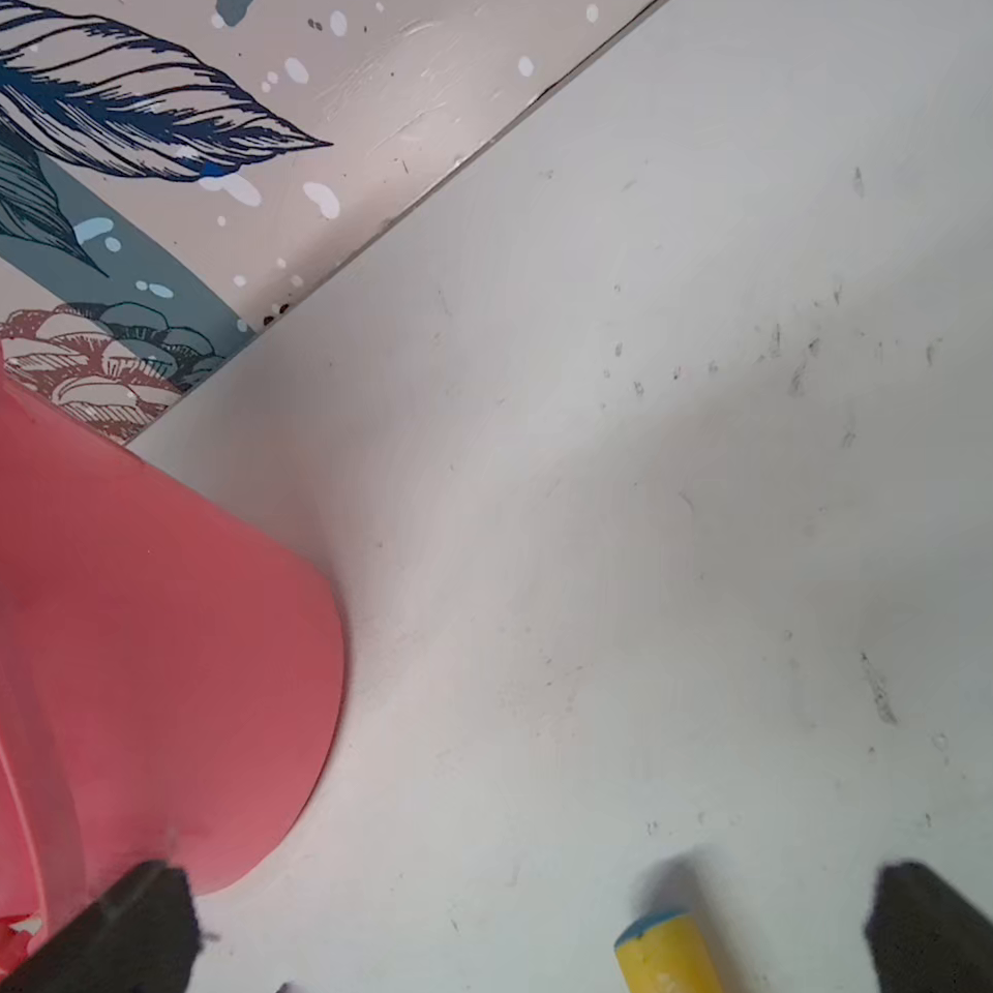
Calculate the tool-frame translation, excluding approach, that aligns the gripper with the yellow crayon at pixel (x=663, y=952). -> Right: 3.7 centimetres, then down: 11.0 centimetres.
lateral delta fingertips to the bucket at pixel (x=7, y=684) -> Left: 13.9 centimetres.
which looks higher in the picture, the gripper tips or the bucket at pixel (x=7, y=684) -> The bucket at pixel (x=7, y=684).
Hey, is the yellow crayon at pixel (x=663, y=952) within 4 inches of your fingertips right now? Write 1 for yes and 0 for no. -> 0
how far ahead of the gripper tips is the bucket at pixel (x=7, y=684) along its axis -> ~7.9 centimetres.
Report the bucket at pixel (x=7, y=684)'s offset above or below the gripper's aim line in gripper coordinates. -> Down: 3.5 centimetres.
